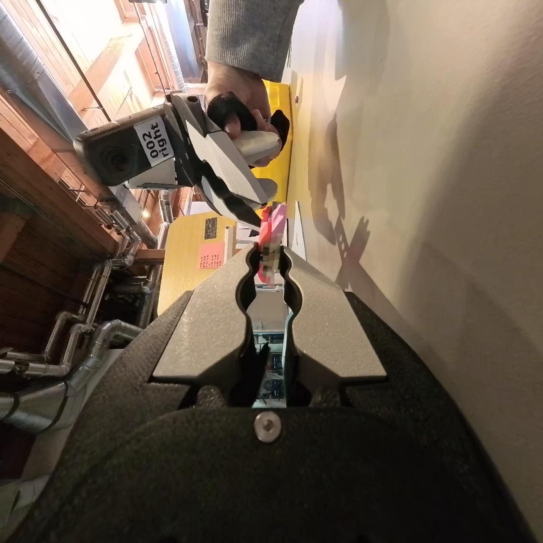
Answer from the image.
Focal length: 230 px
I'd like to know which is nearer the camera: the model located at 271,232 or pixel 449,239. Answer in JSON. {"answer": "pixel 449,239"}
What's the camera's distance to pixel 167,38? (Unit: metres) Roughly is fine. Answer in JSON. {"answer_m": 4.5}
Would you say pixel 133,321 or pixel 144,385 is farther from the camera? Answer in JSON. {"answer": "pixel 133,321"}
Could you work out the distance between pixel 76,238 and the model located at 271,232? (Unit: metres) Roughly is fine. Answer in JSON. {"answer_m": 3.6}
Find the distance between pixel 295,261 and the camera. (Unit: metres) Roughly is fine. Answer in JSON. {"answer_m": 0.1}
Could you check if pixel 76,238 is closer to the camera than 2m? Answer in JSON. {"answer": false}
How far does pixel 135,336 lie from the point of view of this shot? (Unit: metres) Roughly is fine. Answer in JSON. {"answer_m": 3.0}
